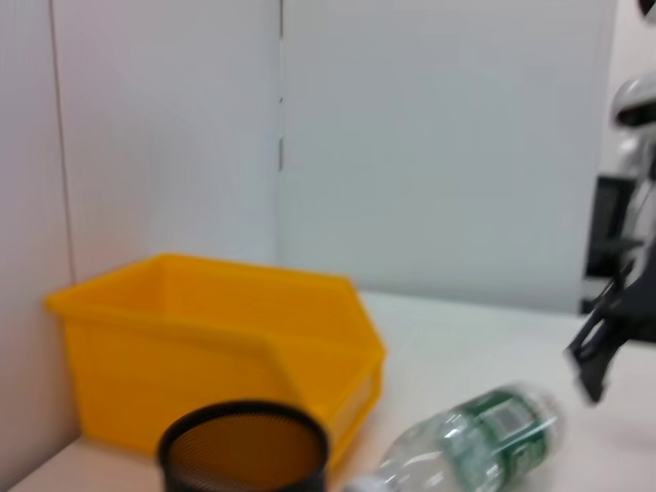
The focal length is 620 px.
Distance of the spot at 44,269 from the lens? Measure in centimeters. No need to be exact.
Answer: It's about 50 cm away.
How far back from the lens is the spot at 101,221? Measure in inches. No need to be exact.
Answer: The camera is 23 in from the spot at 101,221.
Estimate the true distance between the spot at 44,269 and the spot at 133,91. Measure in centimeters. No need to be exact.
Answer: Estimated: 19 cm.
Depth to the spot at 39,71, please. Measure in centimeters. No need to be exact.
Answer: 47 cm.
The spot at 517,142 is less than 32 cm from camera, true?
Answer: Nope
